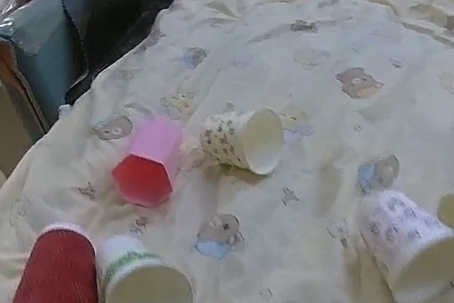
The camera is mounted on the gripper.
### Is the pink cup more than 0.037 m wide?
yes

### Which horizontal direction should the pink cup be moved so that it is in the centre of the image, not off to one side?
right

